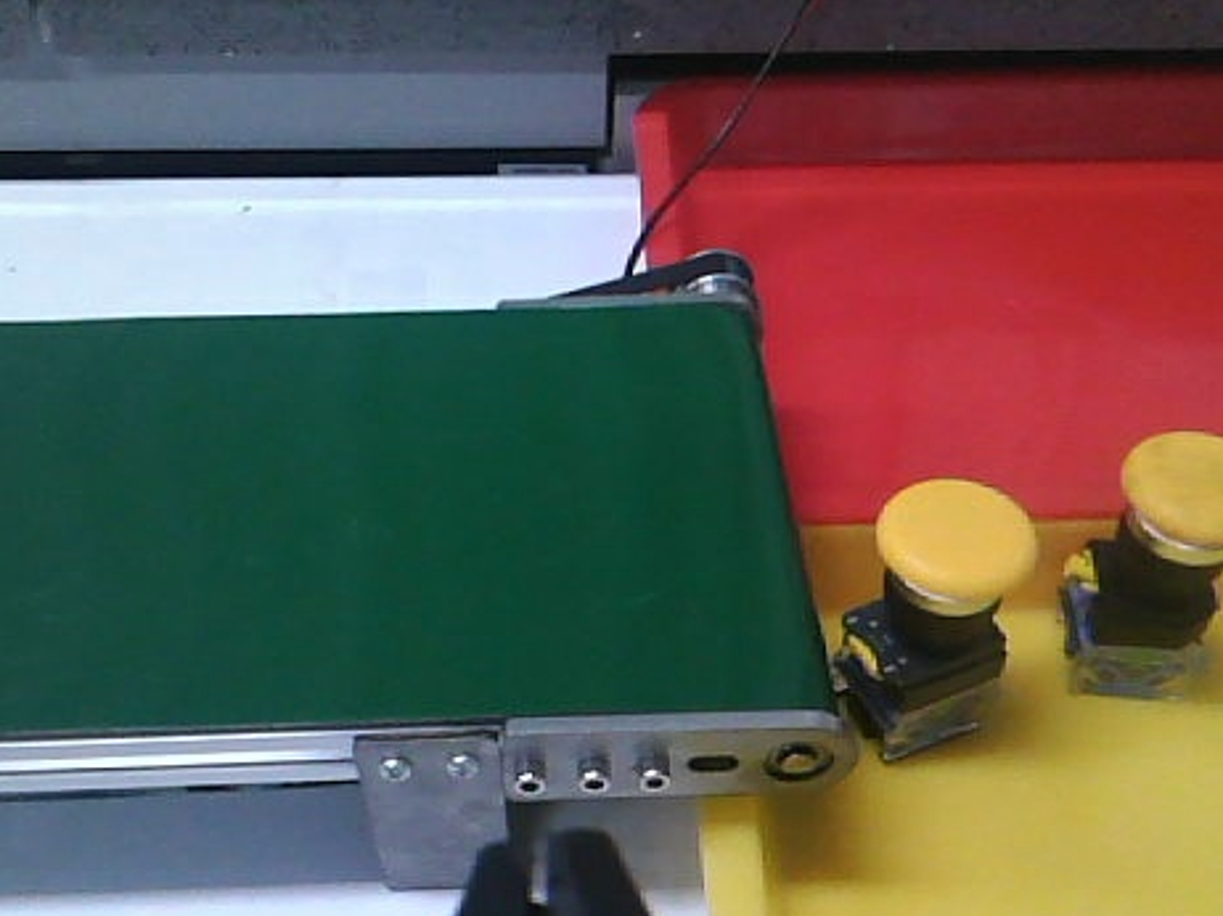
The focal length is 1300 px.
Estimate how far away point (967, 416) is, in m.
0.455
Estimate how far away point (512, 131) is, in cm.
55.8
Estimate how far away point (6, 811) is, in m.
0.359
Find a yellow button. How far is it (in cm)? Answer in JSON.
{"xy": [956, 541], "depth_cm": 31.5}
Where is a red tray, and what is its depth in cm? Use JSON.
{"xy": [1028, 271], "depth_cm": 50.9}
